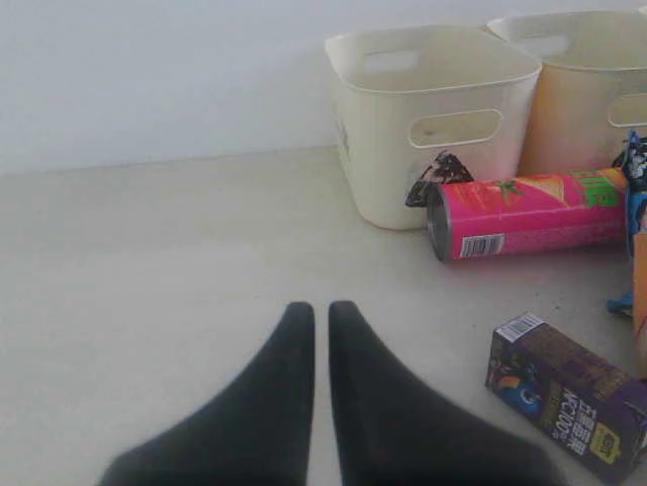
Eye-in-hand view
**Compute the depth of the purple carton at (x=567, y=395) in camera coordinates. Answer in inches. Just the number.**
10.3

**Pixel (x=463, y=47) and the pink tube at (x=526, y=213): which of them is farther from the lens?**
pixel (x=463, y=47)

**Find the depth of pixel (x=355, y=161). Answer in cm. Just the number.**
48.2

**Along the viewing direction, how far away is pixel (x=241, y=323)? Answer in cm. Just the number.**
39.9

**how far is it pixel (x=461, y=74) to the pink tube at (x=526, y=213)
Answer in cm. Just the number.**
28.1

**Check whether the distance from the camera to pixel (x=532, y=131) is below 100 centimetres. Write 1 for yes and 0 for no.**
1

